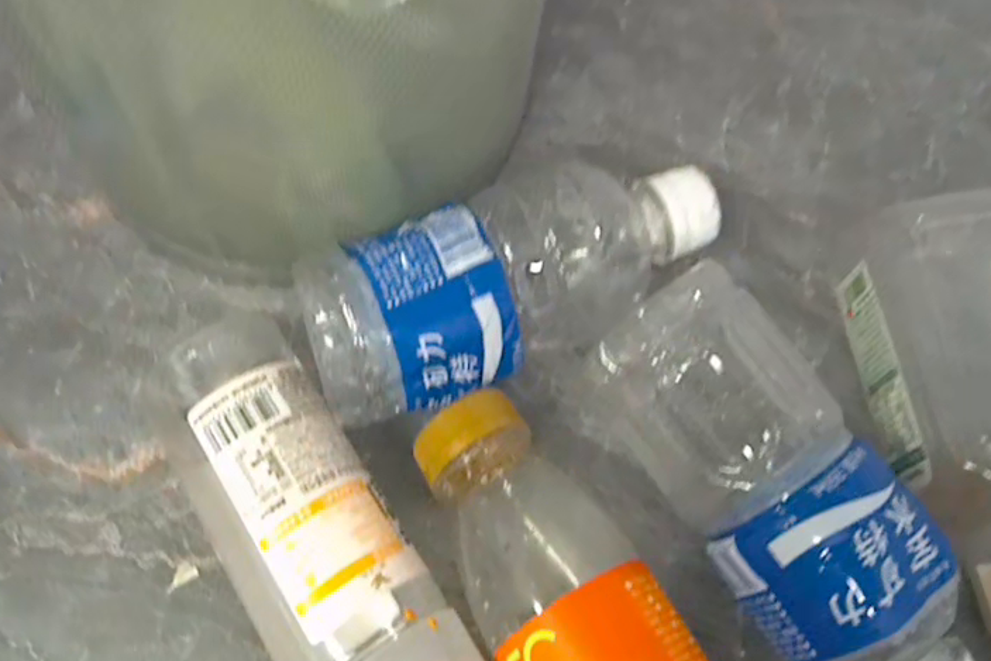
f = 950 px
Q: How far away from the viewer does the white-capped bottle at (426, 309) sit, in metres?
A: 0.333 m
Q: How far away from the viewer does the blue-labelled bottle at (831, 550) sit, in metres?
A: 0.289 m
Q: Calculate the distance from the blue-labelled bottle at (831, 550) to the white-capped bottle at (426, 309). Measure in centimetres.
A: 14.5 cm
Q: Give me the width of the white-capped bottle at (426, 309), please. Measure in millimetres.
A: 58 mm
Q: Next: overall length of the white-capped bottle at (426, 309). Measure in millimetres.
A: 163 mm
